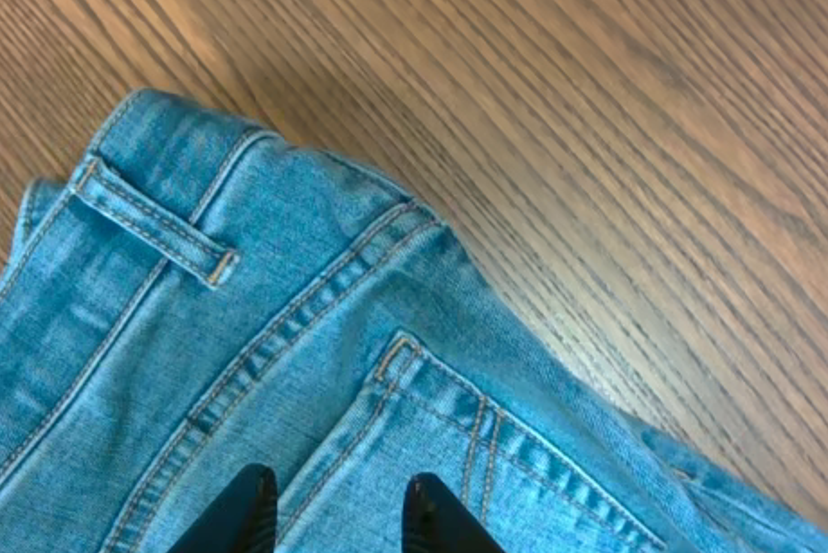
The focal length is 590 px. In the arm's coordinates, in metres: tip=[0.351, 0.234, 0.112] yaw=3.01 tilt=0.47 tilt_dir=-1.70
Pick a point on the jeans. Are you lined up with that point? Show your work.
Jeans: pixel (243, 314)
Spot straight below the gripper: (340, 389)
Error right in the picture ≈ -0.035 m
Error up in the picture ≈ 0.026 m
Picture right, in the arm's axes = (cos(yaw), sin(yaw)) = (cos(3.01), sin(3.01)) = (-0.991, 0.131)
Picture up, in the arm's axes = (-sin(yaw), cos(yaw)) = (-0.131, -0.991)
Move = error right * picture right + error up * picture up = -0.035 * (-0.991, 0.131) + 0.026 * (-0.131, -0.991) = (0.031, -0.030) m
New position = tip + move = (0.351, 0.234) + (0.031, -0.030) = (0.382, 0.204) m
Length of the move = sqrt(0.031^2 + (-0.030)^2) = 0.043 m
Lined up (within 0.02 m)? 0.043 >= 0.02, so no
